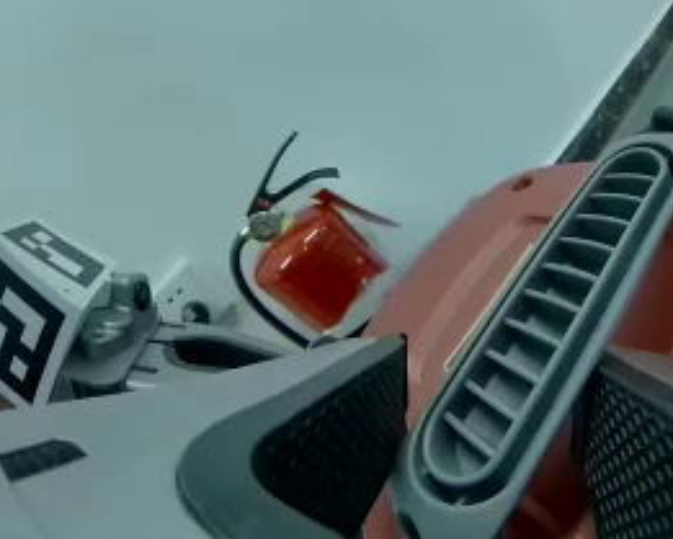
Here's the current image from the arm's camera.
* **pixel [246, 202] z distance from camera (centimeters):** 54.4
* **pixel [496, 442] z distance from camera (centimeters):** 8.1
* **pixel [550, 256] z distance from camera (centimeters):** 8.9
